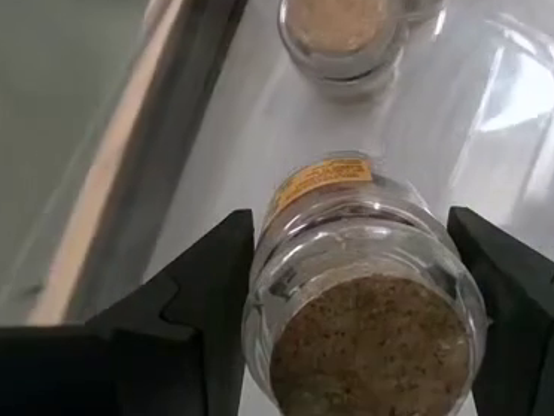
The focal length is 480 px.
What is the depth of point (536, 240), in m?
0.18
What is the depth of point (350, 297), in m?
0.07
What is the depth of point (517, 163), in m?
0.18
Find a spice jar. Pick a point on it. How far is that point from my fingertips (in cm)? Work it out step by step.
Where the fingertips would meet: pixel (347, 236), depth ≈ 11.0 cm
Spice jar: pixel (364, 312), depth ≈ 6.7 cm
Ahead = object depth - fingertip depth = 6.7 - 11.0 = -4.3 cm
Right of the fingertips ≈ -0.2 cm
Down from the fingertips ≈ 0.3 cm
Straight-line distance = √(ahead² + right² + down²) = √((-4.3)² + (-0.2)² + 0.3²) = 4.3 cm
